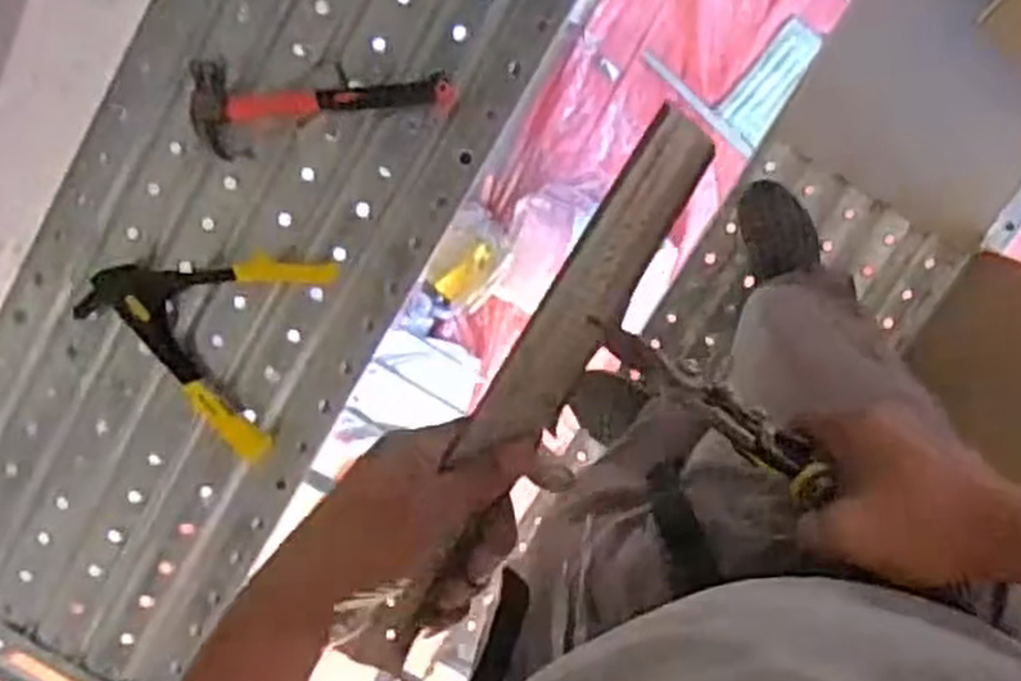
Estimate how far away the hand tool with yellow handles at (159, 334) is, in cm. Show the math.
Endpoints: (89, 280), (333, 280)
True span ≈ 25.9 cm
Span in pixels = 333 - 89 = 244 px
Focal length ≈ 950 px
Depth = focal length * true span / span in pixels = 950 * 25.9 / 244 = 100.8 cm
